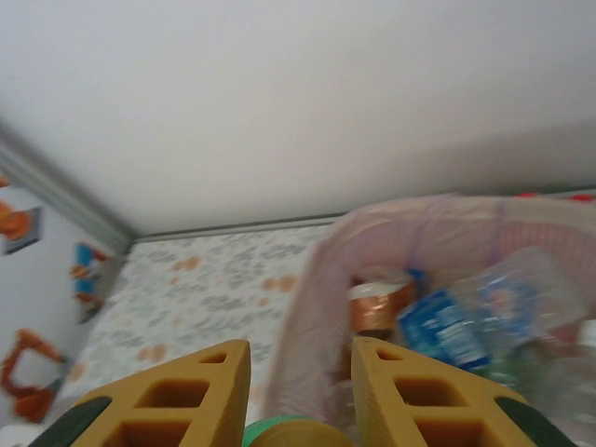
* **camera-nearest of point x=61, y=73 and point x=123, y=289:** point x=61, y=73
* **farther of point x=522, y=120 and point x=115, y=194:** point x=115, y=194
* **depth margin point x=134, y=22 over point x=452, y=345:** 25 cm
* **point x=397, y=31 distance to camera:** 45 cm
